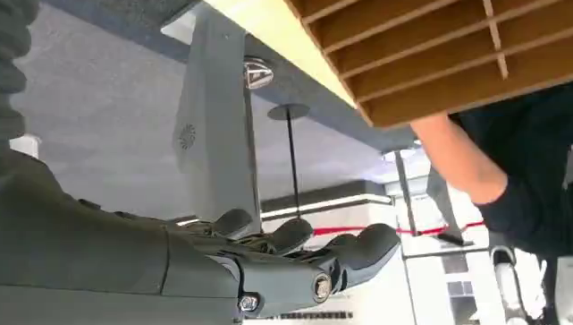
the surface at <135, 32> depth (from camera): 167 cm
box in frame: Yes
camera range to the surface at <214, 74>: 150 cm
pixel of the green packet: Green packet not visible
